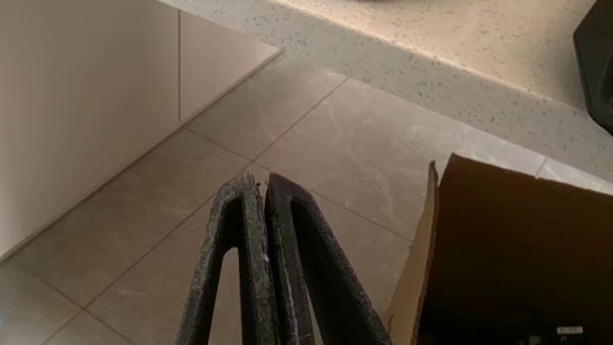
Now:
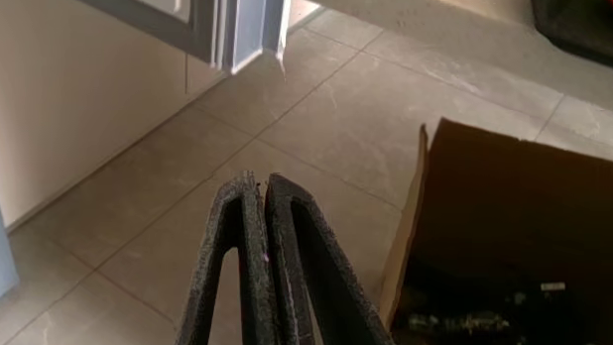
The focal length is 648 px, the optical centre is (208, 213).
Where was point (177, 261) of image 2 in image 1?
[170, 298]
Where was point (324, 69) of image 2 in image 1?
[324, 85]
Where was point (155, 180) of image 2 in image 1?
[147, 209]
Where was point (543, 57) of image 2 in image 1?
[594, 145]
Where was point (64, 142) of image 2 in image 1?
[49, 174]
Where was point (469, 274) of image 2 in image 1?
[480, 313]
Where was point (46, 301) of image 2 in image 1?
out of view
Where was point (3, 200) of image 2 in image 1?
out of view
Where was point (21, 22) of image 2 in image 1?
out of view
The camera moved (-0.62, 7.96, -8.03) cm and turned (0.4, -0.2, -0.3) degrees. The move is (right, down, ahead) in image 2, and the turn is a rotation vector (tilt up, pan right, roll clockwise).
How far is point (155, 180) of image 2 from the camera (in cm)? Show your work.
In image 1: (147, 209)
Lens distortion: small
Without the rotation = (147, 209) rotated by (-0.4, 0.2, 0.3) degrees = (149, 213)
Parallax in y = 213 − 180 = 33 px
Pixels from centre = 213 − 213 = 0 px
Depth = (focal length × move down − pixels from centre × move ahead) / parallax = (648 × 7.96 − 0 × (-8.03)) / 33 = (5158.08 − 0) / 33 = 5158.08 / 33 = 156.3 cm
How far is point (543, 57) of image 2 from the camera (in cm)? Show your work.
In image 1: (594, 145)
Lens distortion: small
Without the rotation = (594, 145) rotated by (-0.4, 0.2, 0.3) degrees = (597, 151)
Parallax in y = 151 − 57 = 94 px
Pixels from centre = 151 − 213 = -62 px
Depth = (focal length × move down − pixels from centre × move ahead) / parallax = (648 × 7.96 − (-62) × (-8.03)) / 94 = (5158.08 − 497.86) / 94 = 4660.22 / 94 = 49.6 cm
